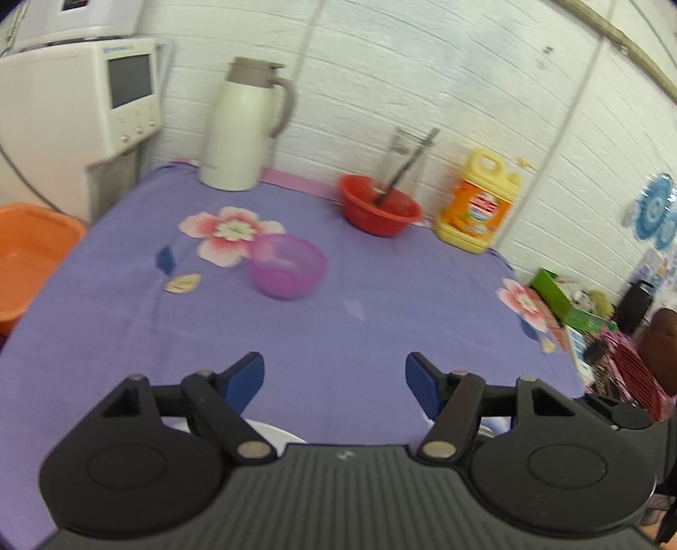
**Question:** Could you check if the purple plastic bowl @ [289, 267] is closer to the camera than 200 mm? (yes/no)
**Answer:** no

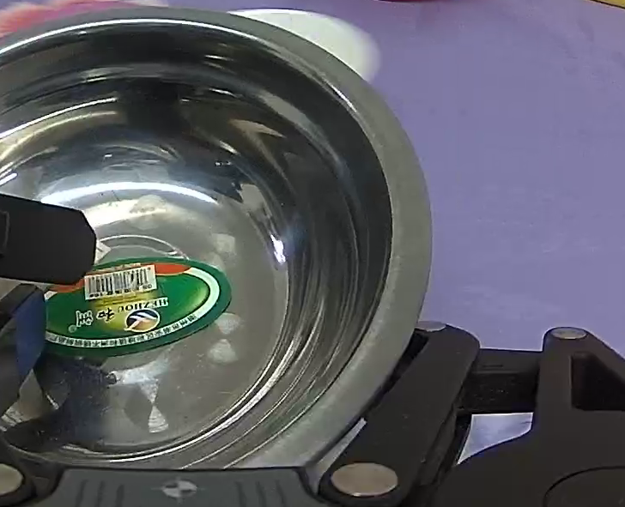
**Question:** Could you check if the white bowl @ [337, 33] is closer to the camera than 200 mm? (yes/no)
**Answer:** no

